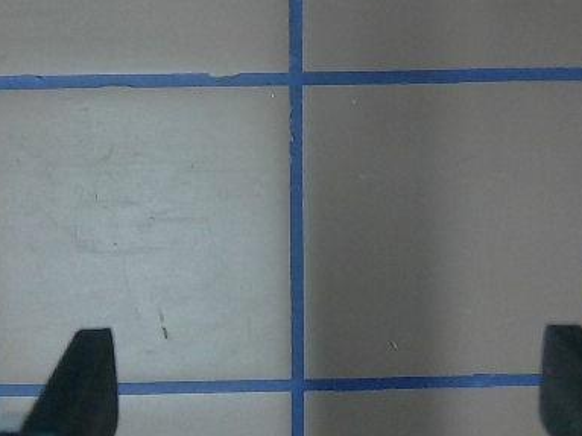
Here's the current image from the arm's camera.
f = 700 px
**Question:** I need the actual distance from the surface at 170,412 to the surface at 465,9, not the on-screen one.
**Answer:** 37 centimeters

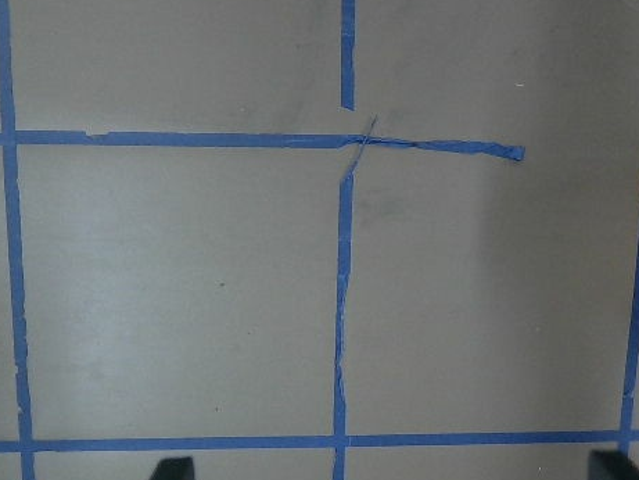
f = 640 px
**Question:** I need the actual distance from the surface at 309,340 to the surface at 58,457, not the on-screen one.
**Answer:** 22 centimeters

